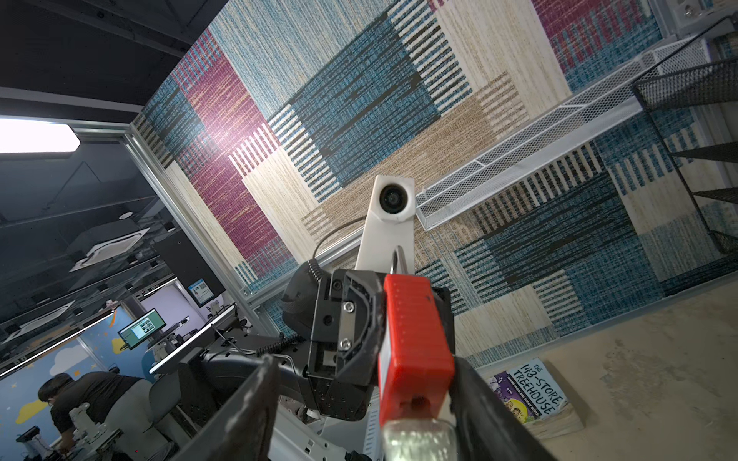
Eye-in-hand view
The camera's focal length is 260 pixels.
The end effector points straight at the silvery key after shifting 2 centimeters right and 1 centimeter down.
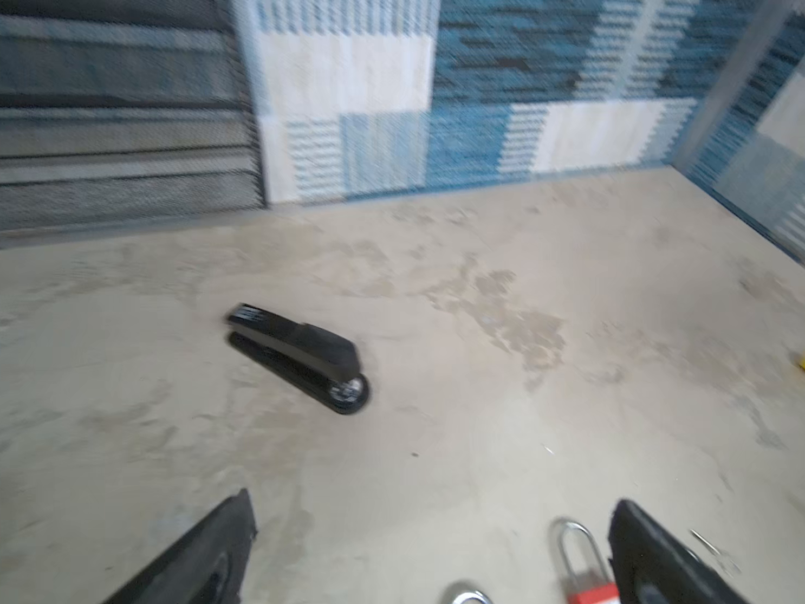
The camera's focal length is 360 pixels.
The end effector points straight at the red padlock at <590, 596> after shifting 11 centimeters right and 19 centimeters down.
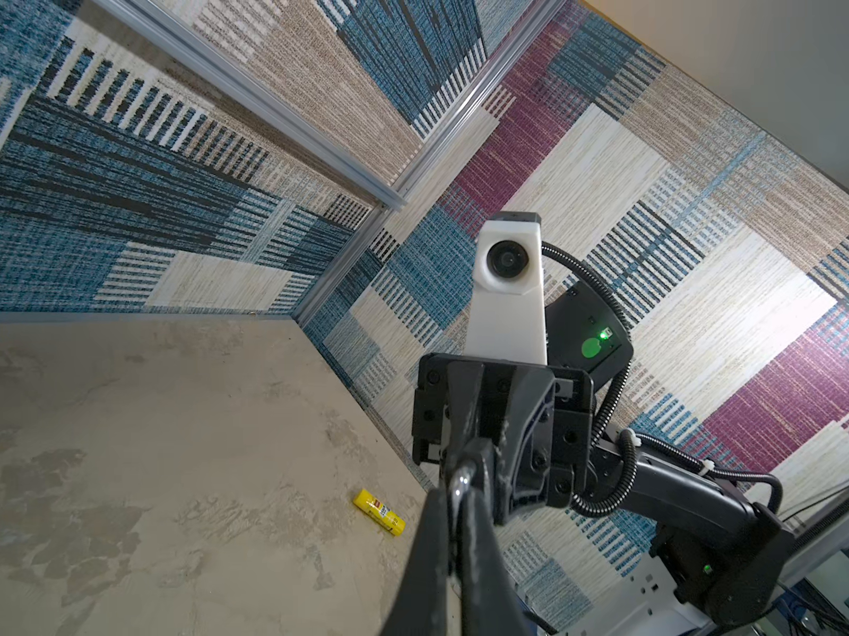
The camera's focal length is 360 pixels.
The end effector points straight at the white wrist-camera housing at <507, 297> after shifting 3 centimeters right and 0 centimeters up.
